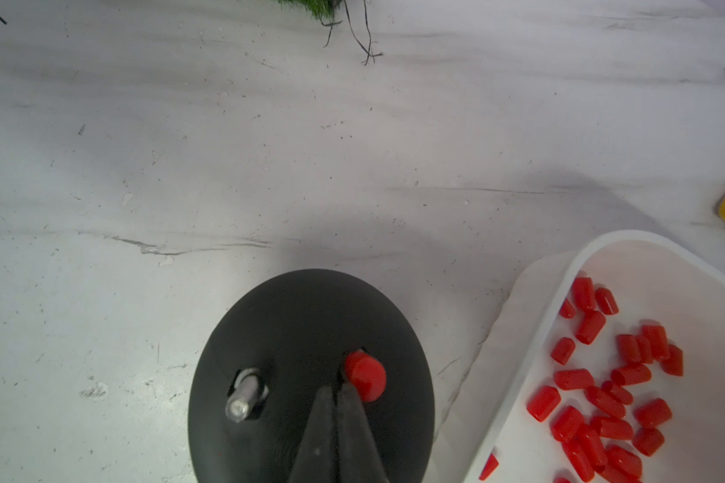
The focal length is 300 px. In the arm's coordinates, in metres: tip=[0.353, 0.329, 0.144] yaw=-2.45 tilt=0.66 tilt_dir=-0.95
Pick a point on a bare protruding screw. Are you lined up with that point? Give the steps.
Bare protruding screw: at (245, 394)
Going straight down, the gripper lands at: (325, 343)
Offset right in the image ≈ -0.029 m
Offset up in the image ≈ 0.002 m
Image right, in the arm's axes = (cos(yaw), sin(yaw)) = (cos(-2.45), sin(-2.45)) = (-0.770, -0.638)
Image up, in the arm's axes = (-sin(yaw), cos(yaw)) = (0.638, -0.770)
Move = offset right × image right + offset up × image up = -0.029 × (-0.770, -0.638) + 0.002 × (0.638, -0.770) = (0.024, 0.017) m
Target = tip + move = (0.353, 0.329) + (0.024, 0.017) = (0.377, 0.346) m
Length of the move = √(0.024² + 0.017²) = 0.029 m
Lined up (within 0.02 m)? 0.029 ≥ 0.02, so no
